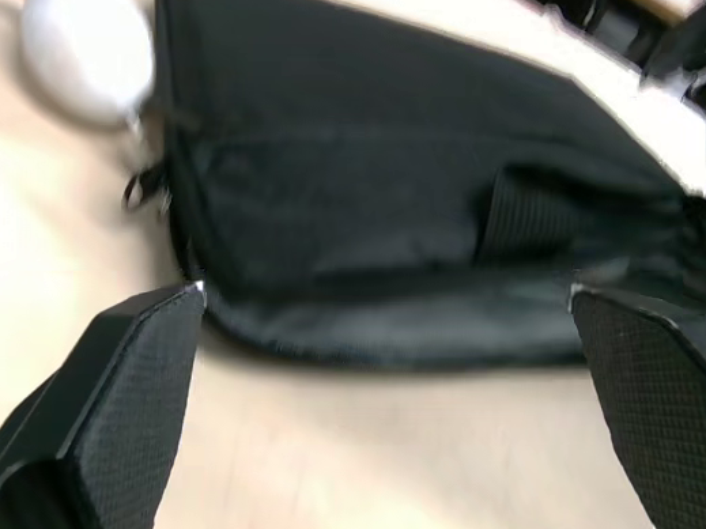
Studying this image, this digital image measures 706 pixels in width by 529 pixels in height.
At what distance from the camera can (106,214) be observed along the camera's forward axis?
0.762 feet

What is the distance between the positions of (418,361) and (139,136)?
17.5 cm

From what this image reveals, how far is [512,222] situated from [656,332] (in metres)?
0.17

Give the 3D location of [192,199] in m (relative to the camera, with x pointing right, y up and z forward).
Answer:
(-0.063, 0.026, 0.208)

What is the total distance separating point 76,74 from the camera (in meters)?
0.24

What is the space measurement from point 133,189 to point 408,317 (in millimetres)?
138

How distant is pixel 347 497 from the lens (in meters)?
0.19

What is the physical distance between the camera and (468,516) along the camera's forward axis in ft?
0.65

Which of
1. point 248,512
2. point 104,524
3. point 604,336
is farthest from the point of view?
point 248,512

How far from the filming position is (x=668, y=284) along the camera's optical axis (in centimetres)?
27.4

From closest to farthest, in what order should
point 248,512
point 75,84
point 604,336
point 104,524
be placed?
point 104,524 → point 604,336 → point 248,512 → point 75,84

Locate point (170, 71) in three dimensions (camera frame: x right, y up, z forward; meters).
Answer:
(-0.091, 0.097, 0.261)

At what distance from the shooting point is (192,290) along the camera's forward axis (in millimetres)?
93

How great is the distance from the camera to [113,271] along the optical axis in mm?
216

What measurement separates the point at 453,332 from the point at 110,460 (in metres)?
0.19

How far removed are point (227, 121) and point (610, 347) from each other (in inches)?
7.81

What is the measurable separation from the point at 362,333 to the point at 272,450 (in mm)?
56

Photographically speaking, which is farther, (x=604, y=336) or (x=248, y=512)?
(x=248, y=512)

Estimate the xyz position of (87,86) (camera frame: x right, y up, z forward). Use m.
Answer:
(-0.126, 0.084, 0.244)

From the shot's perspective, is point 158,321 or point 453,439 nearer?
point 158,321

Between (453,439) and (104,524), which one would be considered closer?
(104,524)

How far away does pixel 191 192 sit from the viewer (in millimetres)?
210

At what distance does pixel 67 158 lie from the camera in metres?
0.24
